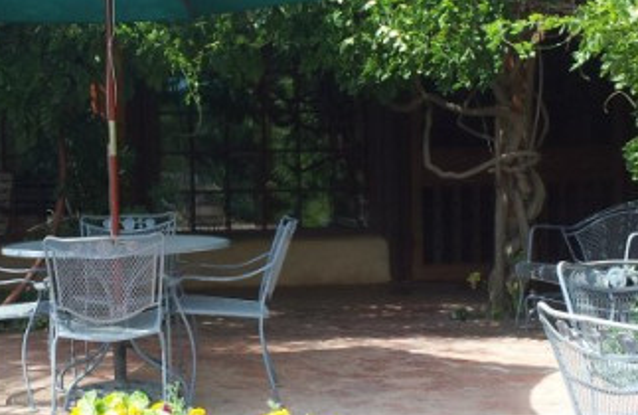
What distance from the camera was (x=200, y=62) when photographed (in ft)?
25.7

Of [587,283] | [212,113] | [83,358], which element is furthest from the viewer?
[212,113]

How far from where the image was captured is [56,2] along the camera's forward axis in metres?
6.53

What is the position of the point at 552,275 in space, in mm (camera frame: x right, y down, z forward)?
(1353, 403, 7531)

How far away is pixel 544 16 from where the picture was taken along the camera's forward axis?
6.83 m

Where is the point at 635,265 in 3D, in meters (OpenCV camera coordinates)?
(1.50, 0.28, 6.20)

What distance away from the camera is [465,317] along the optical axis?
8.35 metres

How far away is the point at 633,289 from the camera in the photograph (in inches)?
174

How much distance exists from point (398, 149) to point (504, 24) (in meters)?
3.29

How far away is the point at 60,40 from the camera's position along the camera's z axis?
7.75 metres

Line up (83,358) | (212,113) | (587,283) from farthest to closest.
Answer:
1. (212,113)
2. (83,358)
3. (587,283)

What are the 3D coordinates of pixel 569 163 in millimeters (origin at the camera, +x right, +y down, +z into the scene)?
(1939, -343, 10074)

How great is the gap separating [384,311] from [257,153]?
2.02 meters

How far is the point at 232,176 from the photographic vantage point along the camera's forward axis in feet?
33.0

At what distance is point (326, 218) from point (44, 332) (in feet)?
10.1

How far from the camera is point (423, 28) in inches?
280

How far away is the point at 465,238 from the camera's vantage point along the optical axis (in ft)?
33.5

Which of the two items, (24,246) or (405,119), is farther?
(405,119)

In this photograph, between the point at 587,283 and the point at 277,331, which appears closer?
the point at 587,283

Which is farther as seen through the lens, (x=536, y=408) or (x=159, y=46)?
(x=159, y=46)

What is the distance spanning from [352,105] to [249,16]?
101 inches

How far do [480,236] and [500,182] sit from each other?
210cm

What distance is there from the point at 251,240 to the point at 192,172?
730mm
